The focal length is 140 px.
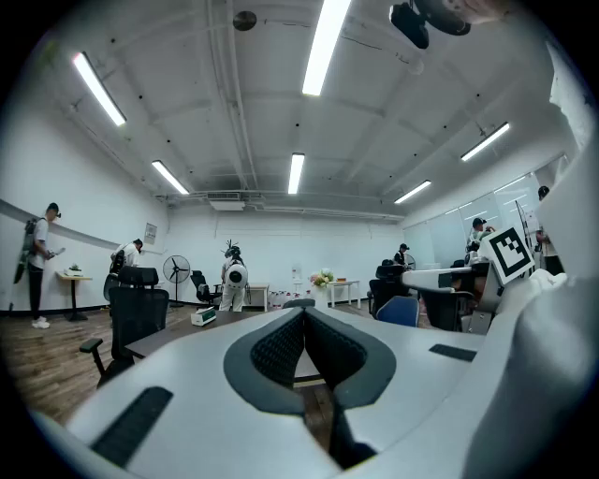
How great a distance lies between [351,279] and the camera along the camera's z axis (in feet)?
12.997

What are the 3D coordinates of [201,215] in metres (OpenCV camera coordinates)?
(-2.980, -0.675, 3.756)

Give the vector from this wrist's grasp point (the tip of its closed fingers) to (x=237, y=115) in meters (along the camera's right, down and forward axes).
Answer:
(-1.037, -2.059, 1.659)

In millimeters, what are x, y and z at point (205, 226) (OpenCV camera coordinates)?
(-2780, -324, 3698)

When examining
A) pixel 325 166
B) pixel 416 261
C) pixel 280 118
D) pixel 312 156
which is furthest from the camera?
pixel 416 261

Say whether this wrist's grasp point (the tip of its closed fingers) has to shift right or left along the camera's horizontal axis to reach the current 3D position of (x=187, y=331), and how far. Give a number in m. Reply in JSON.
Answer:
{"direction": "left", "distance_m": 0.603}

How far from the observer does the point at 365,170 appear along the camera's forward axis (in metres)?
3.564

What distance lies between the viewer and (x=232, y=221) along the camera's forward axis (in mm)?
3891

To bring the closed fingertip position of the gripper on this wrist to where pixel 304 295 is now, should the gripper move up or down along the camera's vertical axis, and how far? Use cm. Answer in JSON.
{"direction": "down", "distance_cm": 143.6}

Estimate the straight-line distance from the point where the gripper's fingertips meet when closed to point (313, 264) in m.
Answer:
3.887

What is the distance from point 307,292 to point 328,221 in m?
2.226

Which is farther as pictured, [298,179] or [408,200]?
[408,200]

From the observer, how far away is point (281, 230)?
4053mm

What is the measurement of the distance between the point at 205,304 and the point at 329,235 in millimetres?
4039

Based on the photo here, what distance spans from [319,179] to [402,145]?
7.734 feet

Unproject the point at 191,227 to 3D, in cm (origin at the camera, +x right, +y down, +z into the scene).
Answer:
(-323.6, -30.1, 360.3)

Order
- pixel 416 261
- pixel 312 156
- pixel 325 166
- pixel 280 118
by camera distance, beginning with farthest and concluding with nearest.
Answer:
pixel 416 261, pixel 325 166, pixel 312 156, pixel 280 118

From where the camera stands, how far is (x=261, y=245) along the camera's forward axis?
3848 millimetres

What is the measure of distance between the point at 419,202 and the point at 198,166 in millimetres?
6472

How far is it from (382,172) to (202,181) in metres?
5.043

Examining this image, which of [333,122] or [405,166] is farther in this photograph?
[405,166]

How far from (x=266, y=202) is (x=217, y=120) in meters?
2.476

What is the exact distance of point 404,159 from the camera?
295.9 cm

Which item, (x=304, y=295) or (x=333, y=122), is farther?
(x=304, y=295)

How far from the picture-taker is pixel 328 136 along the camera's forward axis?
250.1 cm

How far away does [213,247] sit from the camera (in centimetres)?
360.5

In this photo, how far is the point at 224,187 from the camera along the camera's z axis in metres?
3.621
